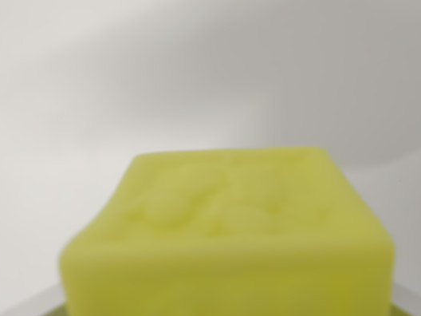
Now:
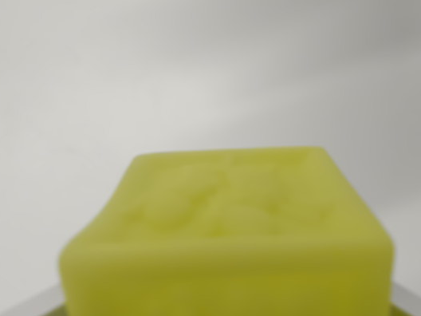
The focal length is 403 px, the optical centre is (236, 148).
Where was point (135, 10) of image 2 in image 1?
[49, 0]
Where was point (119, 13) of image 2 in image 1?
[19, 5]
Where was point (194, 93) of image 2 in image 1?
[159, 144]
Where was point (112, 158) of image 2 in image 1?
[25, 248]
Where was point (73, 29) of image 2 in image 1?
out of view
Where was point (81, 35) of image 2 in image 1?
out of view
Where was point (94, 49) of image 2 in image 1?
out of view
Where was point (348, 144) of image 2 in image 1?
out of view
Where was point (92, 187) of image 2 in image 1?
out of view
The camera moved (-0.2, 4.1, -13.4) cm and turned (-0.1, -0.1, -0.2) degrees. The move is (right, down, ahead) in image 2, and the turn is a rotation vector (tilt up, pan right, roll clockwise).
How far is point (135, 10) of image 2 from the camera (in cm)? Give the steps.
Same point in image 1: (49, 0)
Lens distortion: small
Without the rotation = (49, 0) rotated by (0.1, 0.1, 0.2) degrees = (50, -1)
Disparity in x = 50 − 135 = -85 px
Pixels from centre = 50 − 236 = -186 px
Depth = (focal length × move right − pixels from centre × move ahead) / disparity = (403 × (-0.2) − (-186) × (-13.4)) / (-85) = (-80.6 − 2492.4) / (-85) = -2573 / (-85) = 30.3 cm
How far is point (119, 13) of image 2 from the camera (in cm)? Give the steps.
Same point in image 1: (19, 5)
Lens distortion: small
Without the rotation = (19, 5) rotated by (0.1, 0.1, 0.2) degrees = (20, 4)
Disparity in x = 20 − 119 = -99 px
Pixels from centre = 20 − 236 = -216 px
Depth = (focal length × move right − pixels from centre × move ahead) / disparity = (403 × (-0.2) − (-216) × (-13.4)) / (-99) = (-80.6 − 2894.4) / (-99) = -2975 / (-99) = 30.1 cm
